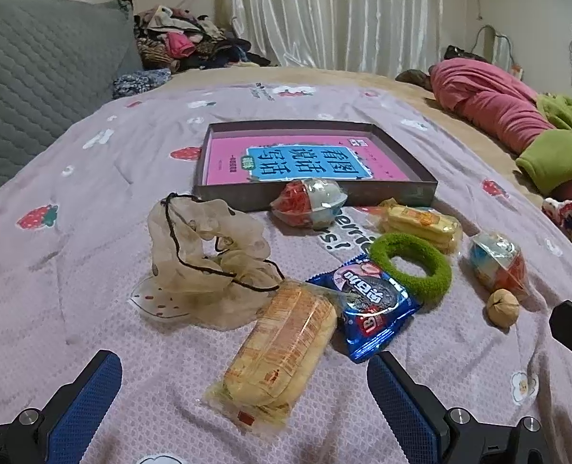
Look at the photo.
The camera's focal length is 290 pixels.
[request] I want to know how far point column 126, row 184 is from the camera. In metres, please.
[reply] 0.36 m
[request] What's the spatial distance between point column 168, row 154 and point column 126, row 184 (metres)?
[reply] 0.11 m
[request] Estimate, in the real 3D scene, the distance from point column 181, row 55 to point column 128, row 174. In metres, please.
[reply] 1.51 m
